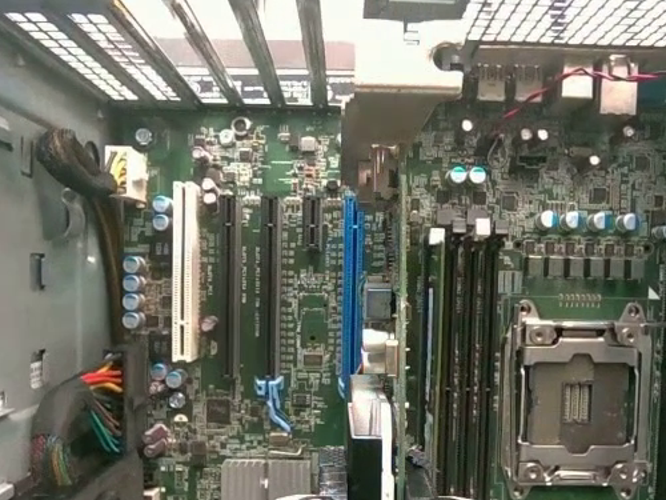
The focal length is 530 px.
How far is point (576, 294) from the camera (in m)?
0.265
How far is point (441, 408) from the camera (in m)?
0.262
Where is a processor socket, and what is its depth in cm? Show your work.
Pixel: (576, 406)
Edges: (576, 320), (576, 485)
Size in the image = 485 - 320 = 165 px
Actual size ~ 8.4 cm
Distance = focal length * actual size / size in the image = 530 * 8.4 / 165 = 27.0 cm
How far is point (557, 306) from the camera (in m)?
0.265
